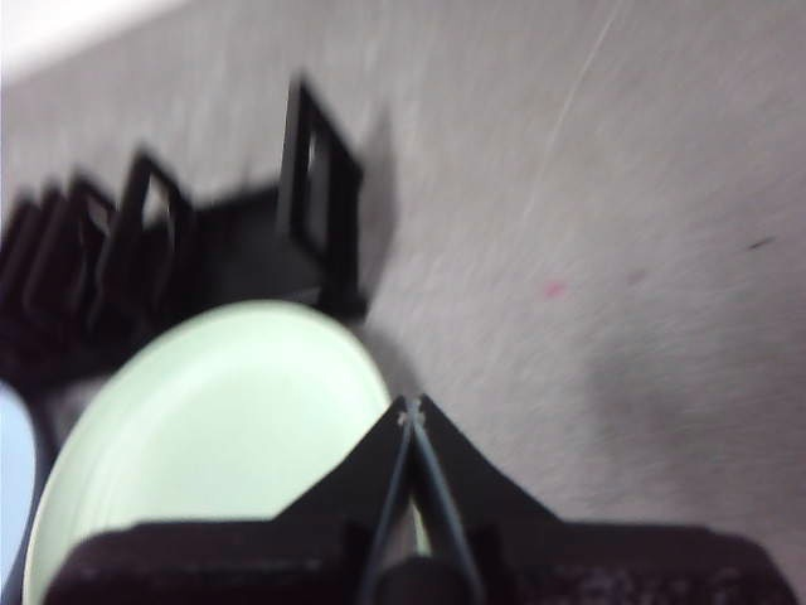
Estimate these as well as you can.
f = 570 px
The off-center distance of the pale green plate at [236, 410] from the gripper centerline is 10 cm left.
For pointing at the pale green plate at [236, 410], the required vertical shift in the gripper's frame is down.
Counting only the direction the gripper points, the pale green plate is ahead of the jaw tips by 16 cm.
